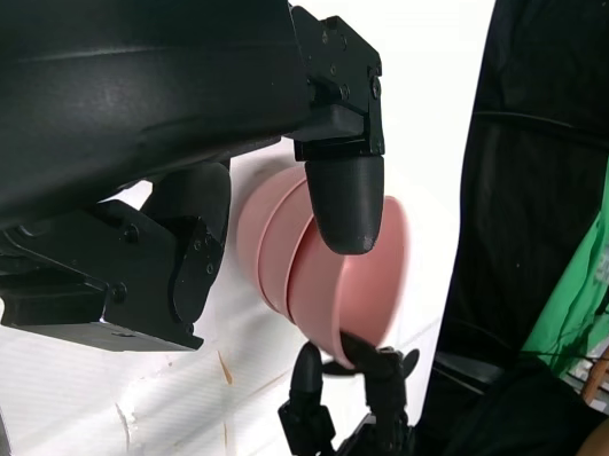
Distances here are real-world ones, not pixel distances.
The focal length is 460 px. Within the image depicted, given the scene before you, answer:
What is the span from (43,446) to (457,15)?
0.511 m

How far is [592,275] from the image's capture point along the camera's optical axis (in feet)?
3.023

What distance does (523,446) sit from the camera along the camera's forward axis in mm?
848

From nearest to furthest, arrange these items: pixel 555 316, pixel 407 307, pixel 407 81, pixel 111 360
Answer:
pixel 111 360 < pixel 407 81 < pixel 407 307 < pixel 555 316

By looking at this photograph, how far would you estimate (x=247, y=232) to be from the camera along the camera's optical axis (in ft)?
1.097

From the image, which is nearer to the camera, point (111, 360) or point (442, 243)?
point (111, 360)

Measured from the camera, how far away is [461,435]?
0.890 metres

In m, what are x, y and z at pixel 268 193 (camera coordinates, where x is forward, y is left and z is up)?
(0.330, 0.025, 0.025)

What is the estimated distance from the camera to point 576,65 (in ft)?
2.429

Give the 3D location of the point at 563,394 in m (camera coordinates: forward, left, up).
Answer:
(0.906, -0.535, -0.345)

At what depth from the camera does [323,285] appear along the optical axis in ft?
0.915

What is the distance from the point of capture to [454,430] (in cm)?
90.4

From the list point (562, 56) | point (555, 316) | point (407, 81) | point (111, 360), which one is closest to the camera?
point (111, 360)

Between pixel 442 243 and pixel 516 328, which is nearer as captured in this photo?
pixel 442 243

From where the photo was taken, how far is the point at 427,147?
509 millimetres

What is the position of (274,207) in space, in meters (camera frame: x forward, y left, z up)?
(0.314, 0.020, 0.014)

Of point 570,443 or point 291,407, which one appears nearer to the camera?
point 291,407

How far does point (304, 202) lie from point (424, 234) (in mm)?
320

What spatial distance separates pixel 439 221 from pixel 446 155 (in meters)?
0.095

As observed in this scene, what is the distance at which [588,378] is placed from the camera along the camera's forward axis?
1.050 metres

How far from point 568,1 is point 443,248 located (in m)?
0.459

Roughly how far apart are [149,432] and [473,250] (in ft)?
2.665

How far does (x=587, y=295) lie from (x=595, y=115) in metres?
0.434
